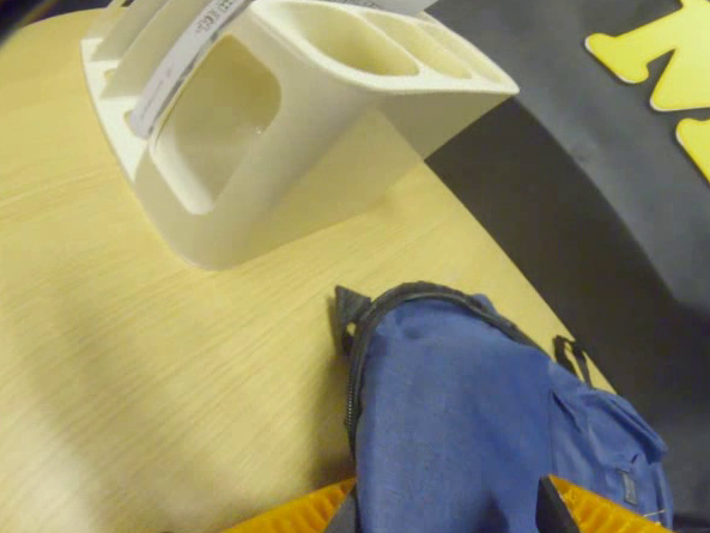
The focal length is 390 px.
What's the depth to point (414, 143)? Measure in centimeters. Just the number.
25.6

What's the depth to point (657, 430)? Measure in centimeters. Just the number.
46.6

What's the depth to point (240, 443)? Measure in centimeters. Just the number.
15.4

